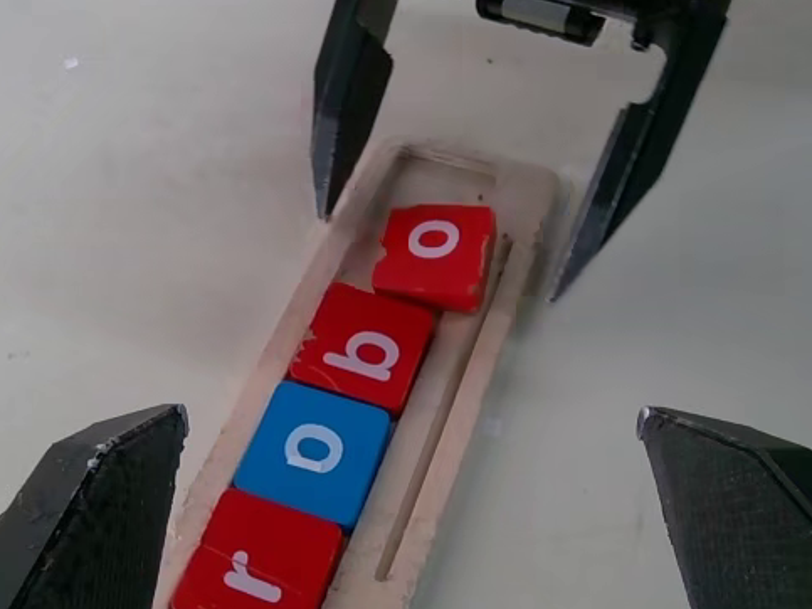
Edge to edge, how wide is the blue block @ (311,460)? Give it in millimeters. That'd be about 31 millimeters.
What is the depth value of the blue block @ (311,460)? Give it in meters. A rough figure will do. Looks like 0.16 meters.
